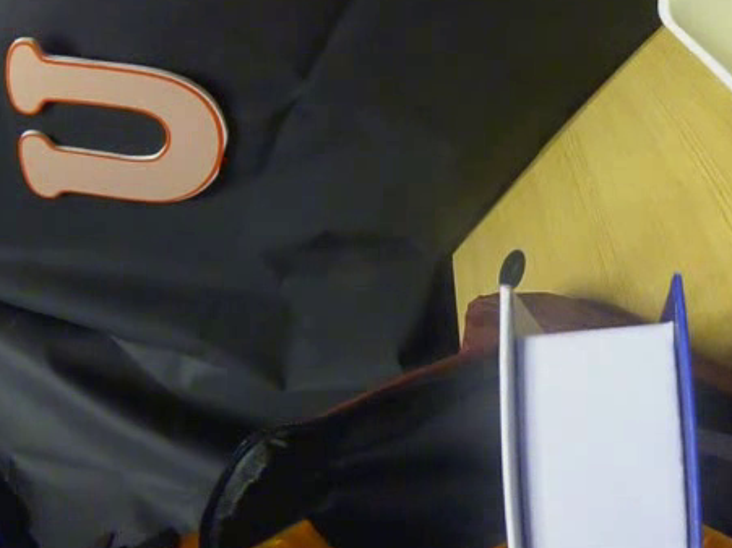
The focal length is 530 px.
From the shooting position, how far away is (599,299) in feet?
1.487

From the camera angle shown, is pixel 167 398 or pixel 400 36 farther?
pixel 167 398

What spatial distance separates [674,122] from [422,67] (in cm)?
25.4

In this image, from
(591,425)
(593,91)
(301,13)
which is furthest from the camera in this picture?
(593,91)

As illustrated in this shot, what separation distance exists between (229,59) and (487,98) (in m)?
0.279

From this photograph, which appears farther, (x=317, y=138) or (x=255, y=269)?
(x=255, y=269)

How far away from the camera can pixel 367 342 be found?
0.780 meters

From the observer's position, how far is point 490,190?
674 millimetres

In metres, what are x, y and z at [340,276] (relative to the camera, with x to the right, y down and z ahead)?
(-0.040, 0.004, 0.791)

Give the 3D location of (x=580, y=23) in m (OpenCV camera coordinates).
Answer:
(0.185, -0.294, 0.439)

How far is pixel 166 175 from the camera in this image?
586 millimetres

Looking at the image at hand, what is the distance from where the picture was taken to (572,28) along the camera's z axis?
1.456ft

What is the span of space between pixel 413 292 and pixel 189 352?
0.371m

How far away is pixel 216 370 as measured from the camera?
77.7 cm

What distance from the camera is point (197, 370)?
77.7cm

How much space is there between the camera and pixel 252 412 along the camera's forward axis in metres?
0.776

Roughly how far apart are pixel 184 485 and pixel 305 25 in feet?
2.405

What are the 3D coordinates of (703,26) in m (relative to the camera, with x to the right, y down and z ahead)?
(0.150, -0.149, 0.194)

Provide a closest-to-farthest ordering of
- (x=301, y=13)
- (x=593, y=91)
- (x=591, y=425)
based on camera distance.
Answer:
(x=591, y=425) < (x=301, y=13) < (x=593, y=91)

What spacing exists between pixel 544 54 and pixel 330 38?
0.219m

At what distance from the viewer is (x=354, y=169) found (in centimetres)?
61.2

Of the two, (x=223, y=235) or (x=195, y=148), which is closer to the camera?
(x=195, y=148)

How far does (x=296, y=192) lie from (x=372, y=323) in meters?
0.263
